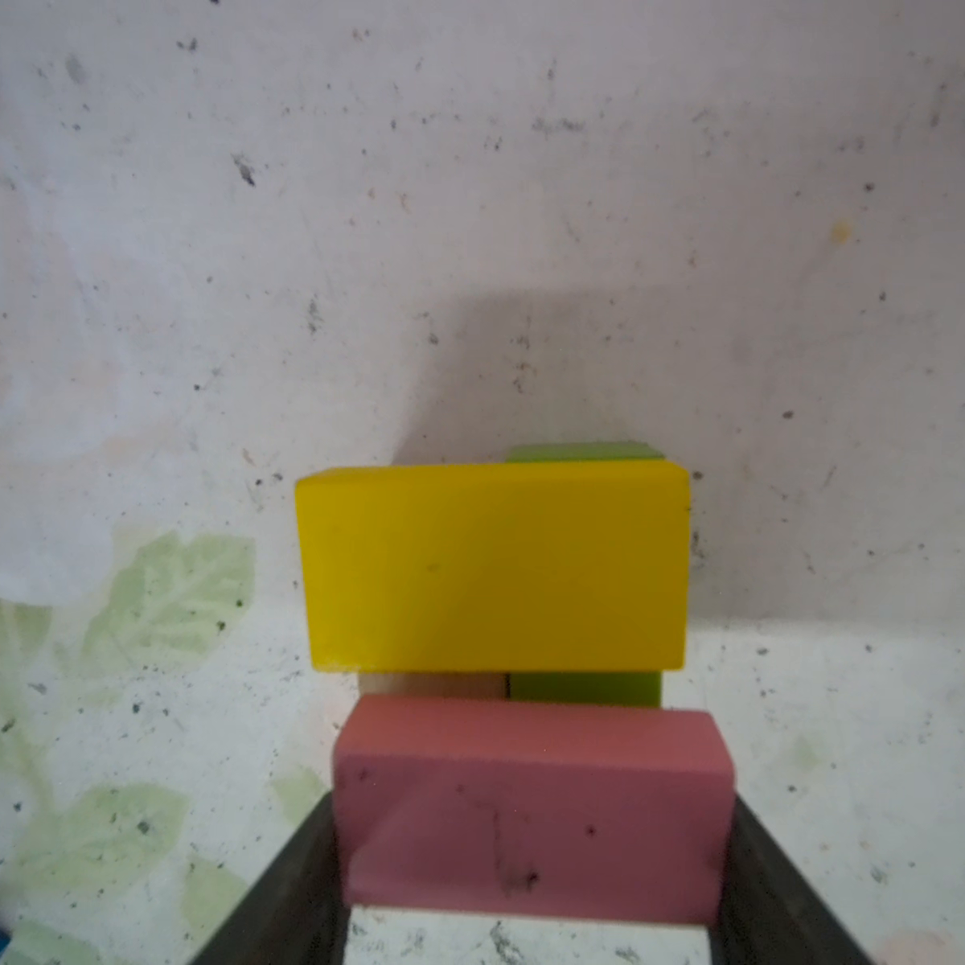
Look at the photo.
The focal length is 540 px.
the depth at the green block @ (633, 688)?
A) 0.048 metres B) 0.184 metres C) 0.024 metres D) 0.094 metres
D
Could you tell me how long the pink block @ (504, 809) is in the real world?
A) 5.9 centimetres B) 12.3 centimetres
A
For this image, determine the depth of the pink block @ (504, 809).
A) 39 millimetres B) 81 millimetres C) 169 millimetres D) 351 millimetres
B
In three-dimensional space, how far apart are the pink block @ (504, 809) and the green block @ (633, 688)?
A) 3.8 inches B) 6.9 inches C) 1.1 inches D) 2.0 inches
C
